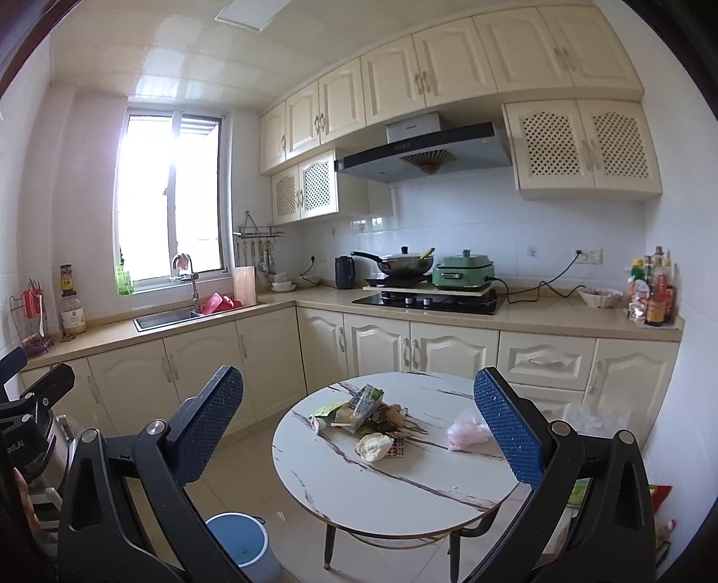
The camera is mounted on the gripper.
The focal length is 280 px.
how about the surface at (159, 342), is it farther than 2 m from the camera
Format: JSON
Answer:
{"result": false}
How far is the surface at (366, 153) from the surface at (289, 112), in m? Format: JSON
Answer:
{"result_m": 0.95}
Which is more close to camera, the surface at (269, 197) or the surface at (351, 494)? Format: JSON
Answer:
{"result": "surface at (351, 494)"}
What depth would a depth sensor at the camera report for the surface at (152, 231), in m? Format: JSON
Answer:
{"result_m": 1.55}
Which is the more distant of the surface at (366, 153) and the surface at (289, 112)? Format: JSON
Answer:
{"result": "surface at (289, 112)"}
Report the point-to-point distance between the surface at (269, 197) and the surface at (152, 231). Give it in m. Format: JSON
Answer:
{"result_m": 1.02}
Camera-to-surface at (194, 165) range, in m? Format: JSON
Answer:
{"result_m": 1.76}
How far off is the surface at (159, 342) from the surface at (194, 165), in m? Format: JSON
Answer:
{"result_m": 1.45}
